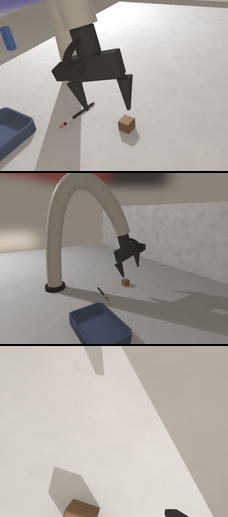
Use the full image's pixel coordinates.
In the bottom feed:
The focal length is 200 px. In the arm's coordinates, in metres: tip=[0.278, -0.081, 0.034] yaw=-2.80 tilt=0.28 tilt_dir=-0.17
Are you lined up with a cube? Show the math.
Cube: pixel (80, 515)
Going straight down, the gripper lands at: (104, 472)
Gap right in the picture ≈ -0.017 m
Gap up in the picture ≈ -0.034 m
Picture right, in the arm's axes = (cos(yaw), sin(yaw)) = (cos(-2.80), sin(-2.80)) = (-0.942, -0.335)
Picture up, in the arm's axes = (-sin(yaw), cos(yaw)) = (0.335, -0.942)
Move = gap right · picture right + gap up · picture up = -0.017 · (-0.942, -0.335) + (-0.034) · (0.335, -0.942) = (0.005, 0.038) m
Target = tip + move = (0.278, -0.081) + (0.005, 0.038) = (0.283, -0.043) m
Length of the move = √(0.005² + 0.038²) = 0.038 m
Lined up (within 0.02 m)? 0.038 ≥ 0.02, so no
